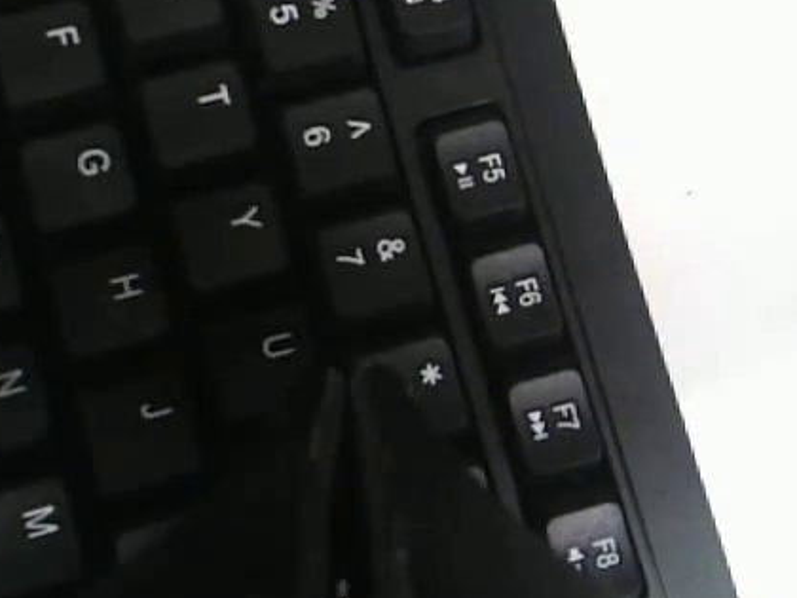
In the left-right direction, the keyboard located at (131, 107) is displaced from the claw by 3.1 centimetres to the left.
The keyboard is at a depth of 13.7 centimetres.
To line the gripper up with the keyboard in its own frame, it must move 4.1 centimetres up.
